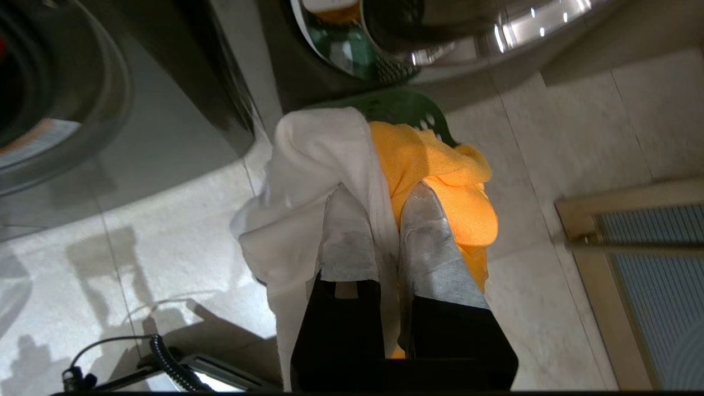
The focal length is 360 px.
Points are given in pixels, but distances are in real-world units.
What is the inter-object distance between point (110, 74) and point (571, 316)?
1.051 m

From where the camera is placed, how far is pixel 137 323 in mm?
782

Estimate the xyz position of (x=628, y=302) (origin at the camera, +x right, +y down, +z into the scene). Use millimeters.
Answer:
(615, 232, 788)

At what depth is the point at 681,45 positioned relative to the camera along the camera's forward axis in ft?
3.065

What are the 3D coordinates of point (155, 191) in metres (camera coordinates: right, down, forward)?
(-0.438, -0.014, 0.802)

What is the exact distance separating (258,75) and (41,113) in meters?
0.268

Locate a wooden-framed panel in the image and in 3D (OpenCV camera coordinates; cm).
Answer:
[635, 265], at (59.5, 14.3, 74.4)

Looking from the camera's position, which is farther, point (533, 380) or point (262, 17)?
point (533, 380)

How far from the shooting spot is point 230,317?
80.3 cm

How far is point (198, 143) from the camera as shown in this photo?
0.652m

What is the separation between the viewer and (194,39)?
40.5 cm

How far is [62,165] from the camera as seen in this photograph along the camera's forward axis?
0.514 metres

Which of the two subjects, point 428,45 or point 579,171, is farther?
point 579,171

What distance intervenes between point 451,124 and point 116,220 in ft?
2.699

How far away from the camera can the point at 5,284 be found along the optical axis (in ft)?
2.504

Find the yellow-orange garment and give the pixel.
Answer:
(439,175)

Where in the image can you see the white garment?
(311, 180)

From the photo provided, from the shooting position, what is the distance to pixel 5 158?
49.0cm

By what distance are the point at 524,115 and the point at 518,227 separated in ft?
0.956
